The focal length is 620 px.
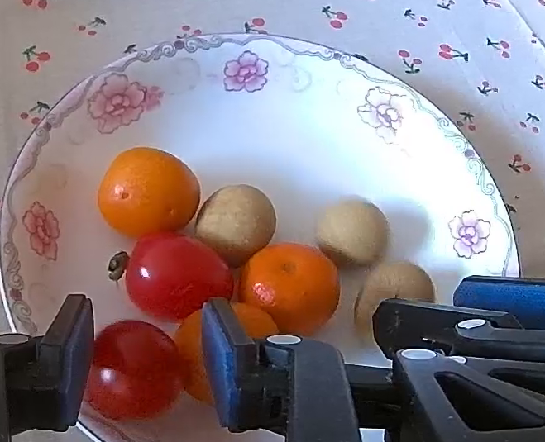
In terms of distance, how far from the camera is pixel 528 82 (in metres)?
0.331

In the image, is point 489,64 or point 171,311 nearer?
point 171,311

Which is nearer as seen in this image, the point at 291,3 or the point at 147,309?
the point at 147,309

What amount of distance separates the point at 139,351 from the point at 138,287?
0.040 meters

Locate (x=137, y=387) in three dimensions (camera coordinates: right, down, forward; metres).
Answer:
(-0.034, 0.044, 0.157)

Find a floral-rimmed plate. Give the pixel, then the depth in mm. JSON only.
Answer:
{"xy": [320, 107], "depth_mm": 268}

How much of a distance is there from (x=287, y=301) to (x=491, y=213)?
9.2cm

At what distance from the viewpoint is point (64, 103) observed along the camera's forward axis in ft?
0.728

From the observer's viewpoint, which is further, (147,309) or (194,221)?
(194,221)

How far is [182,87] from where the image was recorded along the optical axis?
25.5 cm

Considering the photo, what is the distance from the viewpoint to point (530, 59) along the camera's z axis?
343 millimetres

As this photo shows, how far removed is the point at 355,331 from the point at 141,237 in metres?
0.083

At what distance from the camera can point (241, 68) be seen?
0.861ft

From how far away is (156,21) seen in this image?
0.999ft

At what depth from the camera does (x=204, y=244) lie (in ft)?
0.676

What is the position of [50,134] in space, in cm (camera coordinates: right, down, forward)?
(-8.1, -3.2, 21.6)

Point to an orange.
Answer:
(193, 354)

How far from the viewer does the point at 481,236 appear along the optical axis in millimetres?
235

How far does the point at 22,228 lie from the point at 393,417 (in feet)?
0.477
